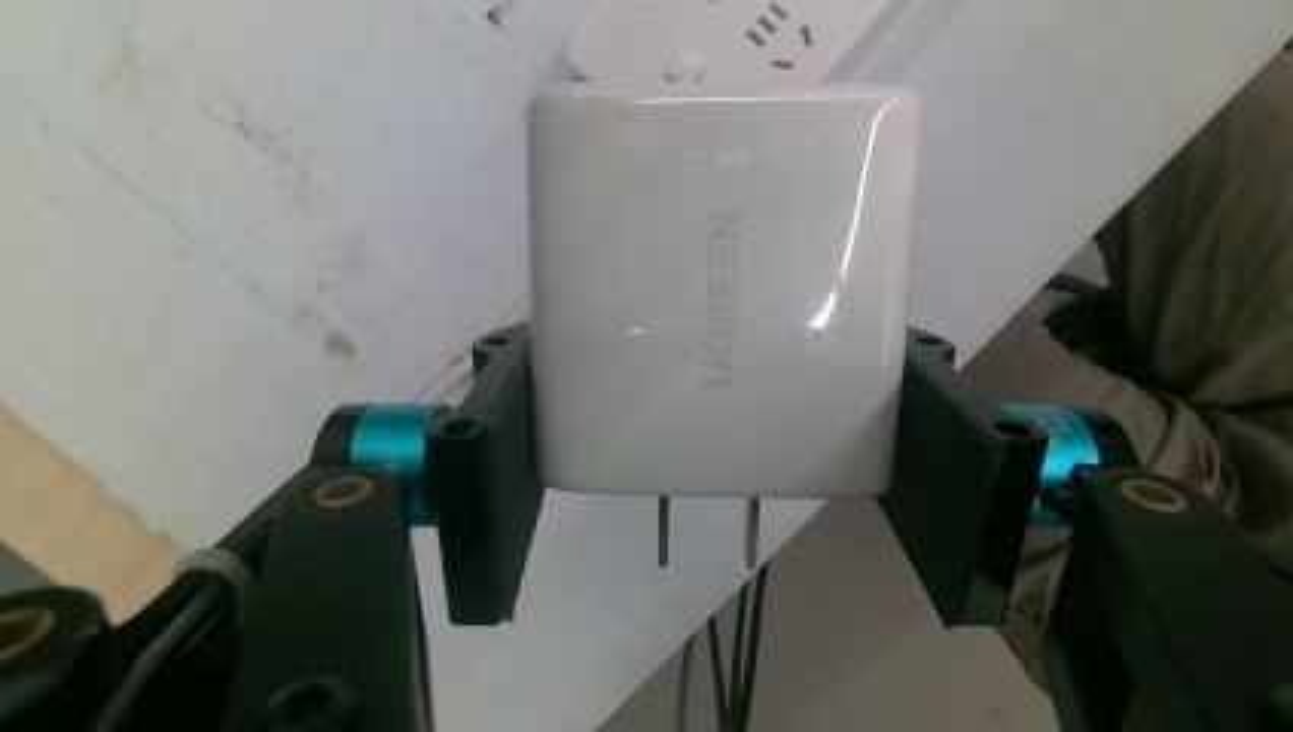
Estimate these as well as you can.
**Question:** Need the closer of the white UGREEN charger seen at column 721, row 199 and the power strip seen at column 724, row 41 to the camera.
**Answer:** The white UGREEN charger

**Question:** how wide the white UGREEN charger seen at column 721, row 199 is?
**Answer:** 0.052m

